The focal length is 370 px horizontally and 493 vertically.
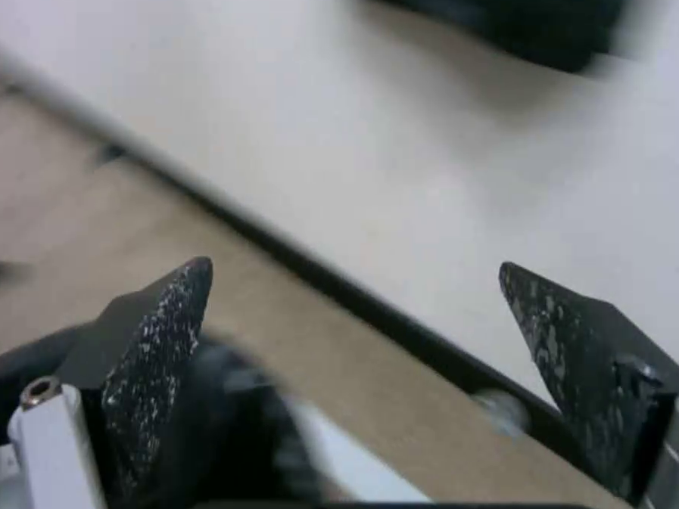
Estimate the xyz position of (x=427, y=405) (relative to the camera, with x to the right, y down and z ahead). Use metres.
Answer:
(0.132, 0.170, 0.555)

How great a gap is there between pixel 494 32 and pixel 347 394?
0.40m

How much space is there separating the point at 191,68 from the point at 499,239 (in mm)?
518

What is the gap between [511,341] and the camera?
1.648 ft

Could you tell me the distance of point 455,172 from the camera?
0.44 metres

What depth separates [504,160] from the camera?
15.94 inches

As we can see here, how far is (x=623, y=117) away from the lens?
33.2cm

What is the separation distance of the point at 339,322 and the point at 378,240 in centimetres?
14.1

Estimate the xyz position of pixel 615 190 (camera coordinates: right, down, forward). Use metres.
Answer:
(0.269, -0.047, 0.359)

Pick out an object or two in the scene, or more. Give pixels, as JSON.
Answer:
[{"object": "bag", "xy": [224, 415]}]

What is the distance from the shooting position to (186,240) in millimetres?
710

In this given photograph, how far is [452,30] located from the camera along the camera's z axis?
37.3 centimetres

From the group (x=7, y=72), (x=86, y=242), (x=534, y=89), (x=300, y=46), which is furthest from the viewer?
(x=7, y=72)

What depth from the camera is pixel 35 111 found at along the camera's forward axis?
3.070ft

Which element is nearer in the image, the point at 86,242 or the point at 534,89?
the point at 534,89

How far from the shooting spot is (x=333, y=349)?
0.59 metres

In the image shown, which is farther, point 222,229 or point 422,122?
point 222,229

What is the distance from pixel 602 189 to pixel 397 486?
0.35m
